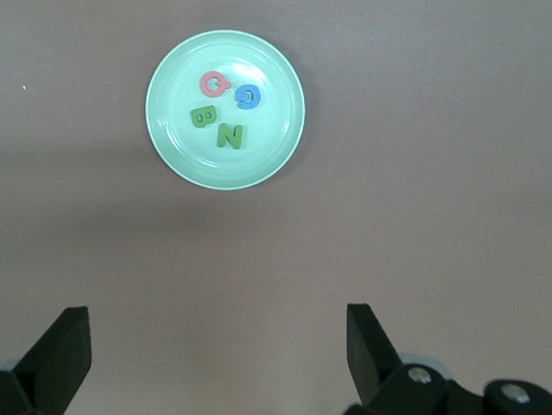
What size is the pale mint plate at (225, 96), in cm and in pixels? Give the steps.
Physical size ≈ 19.9 cm
Edges: (225, 31), (225, 190)
Apparent size = 190 - 31 = 159 px
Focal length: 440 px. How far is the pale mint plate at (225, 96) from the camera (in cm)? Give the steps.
Distance from the camera = focal length × physical size / apparent size = 440 × 19.9 / 159 = 55.1 cm
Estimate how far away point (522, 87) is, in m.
0.549
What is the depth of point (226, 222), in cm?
59.0
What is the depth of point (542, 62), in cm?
54.4
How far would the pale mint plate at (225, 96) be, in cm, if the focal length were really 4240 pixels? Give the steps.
Distance from the camera = focal length × physical size / apparent size = 4240 × 19.9 / 159 = 530.7 cm
